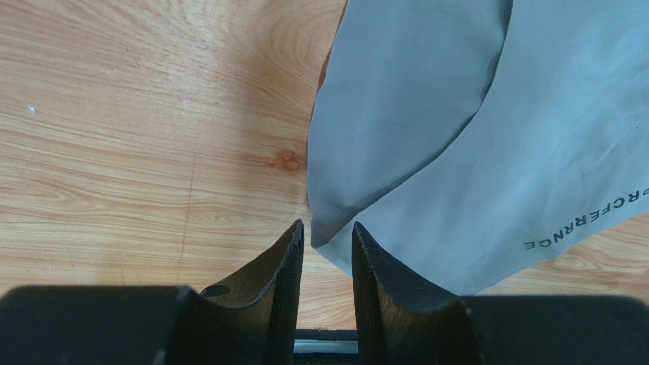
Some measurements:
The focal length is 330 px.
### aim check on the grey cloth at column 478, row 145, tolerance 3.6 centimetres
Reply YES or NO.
NO

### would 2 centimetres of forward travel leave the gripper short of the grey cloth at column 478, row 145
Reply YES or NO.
YES

